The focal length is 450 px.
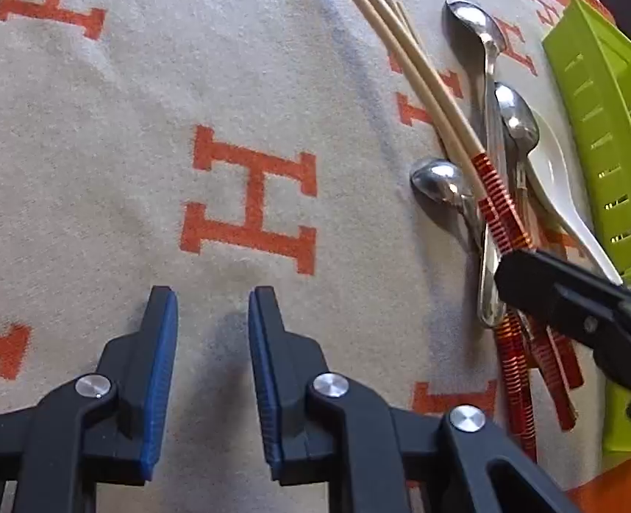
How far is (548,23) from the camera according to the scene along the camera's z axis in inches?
12.14

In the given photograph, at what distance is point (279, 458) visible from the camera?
0.247 feet

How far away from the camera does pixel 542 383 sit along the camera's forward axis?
19.3 cm

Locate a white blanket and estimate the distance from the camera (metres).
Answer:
[6, 171], 0.115 metres

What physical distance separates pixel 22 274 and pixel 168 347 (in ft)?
0.17

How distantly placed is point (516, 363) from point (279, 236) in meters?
0.12

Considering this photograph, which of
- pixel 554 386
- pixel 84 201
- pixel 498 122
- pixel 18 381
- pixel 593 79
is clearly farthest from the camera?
pixel 593 79

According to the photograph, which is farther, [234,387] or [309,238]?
[309,238]

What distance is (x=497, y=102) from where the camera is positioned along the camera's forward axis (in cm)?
21.2

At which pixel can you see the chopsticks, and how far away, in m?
[396,46], 0.173 m

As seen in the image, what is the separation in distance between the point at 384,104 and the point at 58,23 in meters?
0.14

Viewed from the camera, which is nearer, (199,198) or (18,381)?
(18,381)

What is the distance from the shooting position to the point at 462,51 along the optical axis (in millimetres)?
231

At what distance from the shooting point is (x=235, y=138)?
6.04 inches

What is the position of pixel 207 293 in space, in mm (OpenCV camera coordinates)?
(-33, 12, 136)

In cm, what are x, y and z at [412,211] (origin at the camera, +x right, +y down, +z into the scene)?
(3.9, -1.7, 18.0)

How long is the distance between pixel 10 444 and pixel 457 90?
0.23 m

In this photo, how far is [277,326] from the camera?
106 mm

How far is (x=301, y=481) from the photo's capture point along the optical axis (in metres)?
0.08
